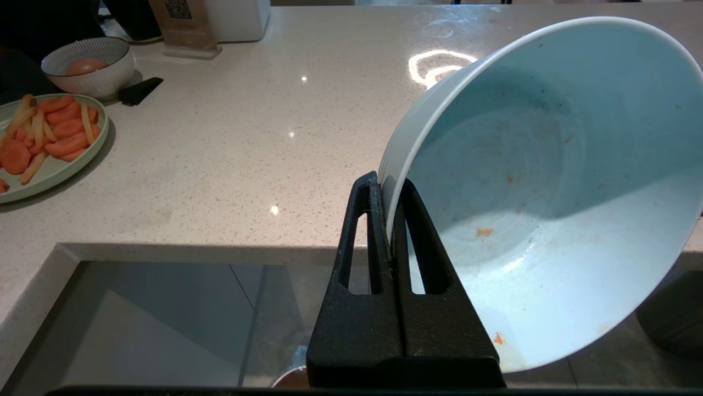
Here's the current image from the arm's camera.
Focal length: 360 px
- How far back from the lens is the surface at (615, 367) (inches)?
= 39.5
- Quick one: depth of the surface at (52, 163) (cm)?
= 42.2
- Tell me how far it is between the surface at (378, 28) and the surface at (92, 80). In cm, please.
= 46.8
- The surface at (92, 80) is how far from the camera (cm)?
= 46.8
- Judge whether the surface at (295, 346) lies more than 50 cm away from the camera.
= Yes
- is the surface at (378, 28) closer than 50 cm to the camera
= No
